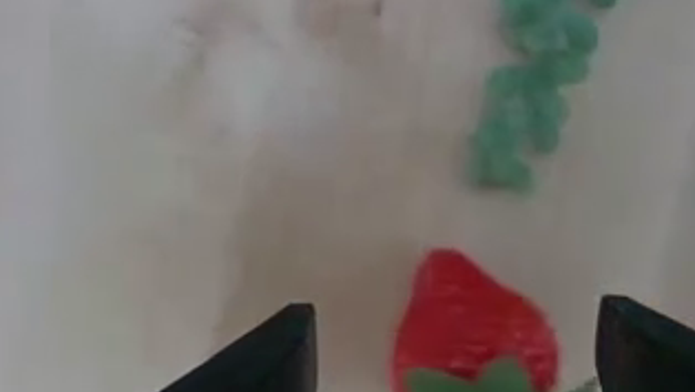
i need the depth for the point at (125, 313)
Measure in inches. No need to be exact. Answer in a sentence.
The distance from the camera to the point at (125, 313) is 6 inches.
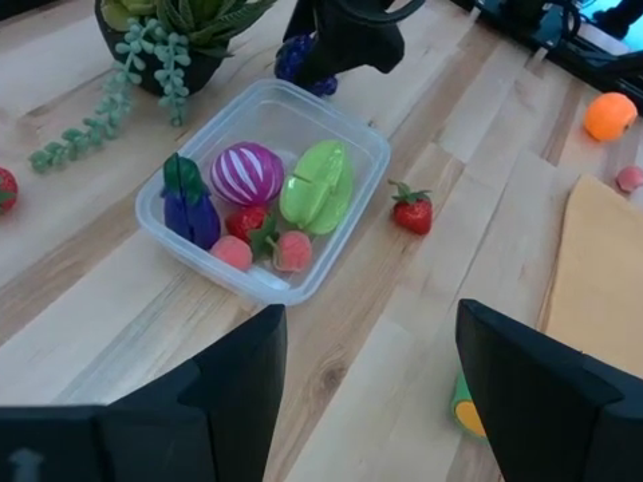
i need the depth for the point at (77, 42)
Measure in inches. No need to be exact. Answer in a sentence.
The distance from the camera to the point at (77, 42) is 15 inches.
